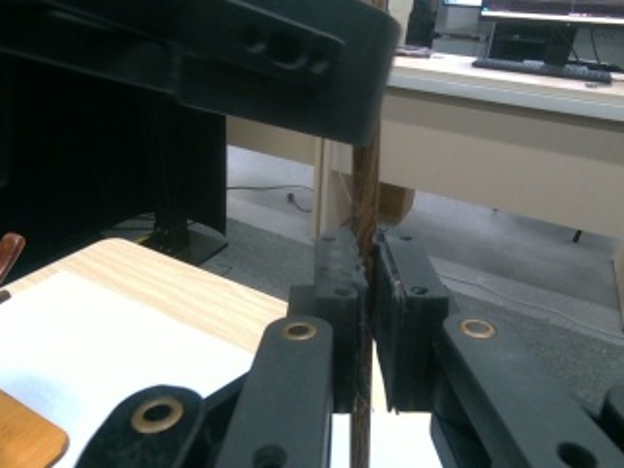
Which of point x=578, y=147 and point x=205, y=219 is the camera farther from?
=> It's point x=205, y=219.
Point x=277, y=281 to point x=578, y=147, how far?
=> The distance is about 1.07 m.
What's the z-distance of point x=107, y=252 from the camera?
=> Around 0.52 m.
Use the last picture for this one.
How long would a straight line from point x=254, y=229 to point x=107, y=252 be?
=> 1.39 m or so.
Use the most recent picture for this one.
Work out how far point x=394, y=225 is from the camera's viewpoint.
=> Point x=394, y=225 sits about 2.03 m away.
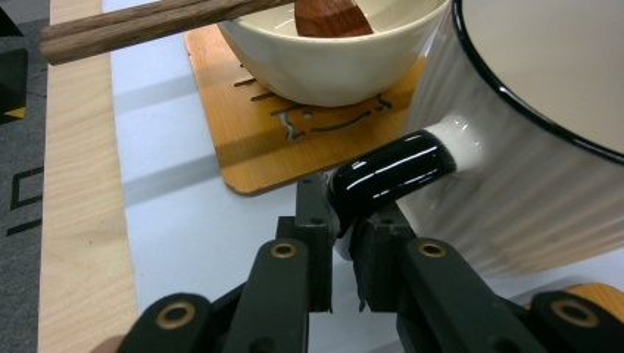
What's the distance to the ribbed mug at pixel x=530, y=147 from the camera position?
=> Approximately 0.07 m.
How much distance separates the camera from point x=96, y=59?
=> It's about 0.24 m away.
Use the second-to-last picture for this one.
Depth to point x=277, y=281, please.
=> Roughly 1.57 m.
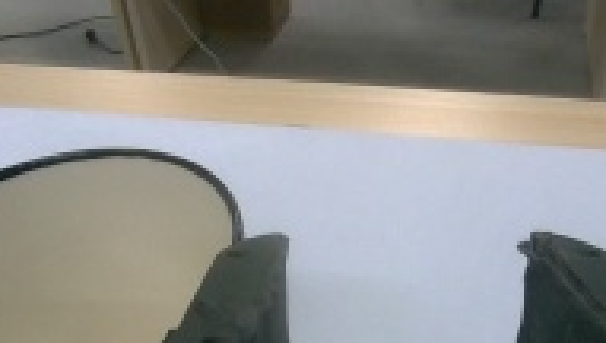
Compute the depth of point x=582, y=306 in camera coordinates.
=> 0.08 m from the camera.
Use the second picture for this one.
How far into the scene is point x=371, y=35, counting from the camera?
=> Close to 0.11 m.
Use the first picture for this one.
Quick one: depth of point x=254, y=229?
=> 1.91 m from the camera.
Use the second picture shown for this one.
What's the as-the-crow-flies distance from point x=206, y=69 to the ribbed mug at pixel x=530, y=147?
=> The distance is about 0.19 m.
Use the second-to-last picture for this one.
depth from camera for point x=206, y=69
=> I'd estimate 0.20 m.
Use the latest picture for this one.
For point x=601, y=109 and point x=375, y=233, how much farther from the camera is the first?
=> 0.11 m more distance.
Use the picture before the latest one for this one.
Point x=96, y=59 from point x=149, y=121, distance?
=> ~0.11 m
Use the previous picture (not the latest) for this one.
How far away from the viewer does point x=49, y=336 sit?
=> It's about 0.15 m away.
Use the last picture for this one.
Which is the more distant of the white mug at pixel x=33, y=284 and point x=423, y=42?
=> Point x=423, y=42 sits farther back.
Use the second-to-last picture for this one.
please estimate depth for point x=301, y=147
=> 0.17 m or so.
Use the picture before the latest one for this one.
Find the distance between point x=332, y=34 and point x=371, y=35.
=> Somewhere around 0.06 m.
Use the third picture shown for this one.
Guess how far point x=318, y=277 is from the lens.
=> I'd say 0.28 m.
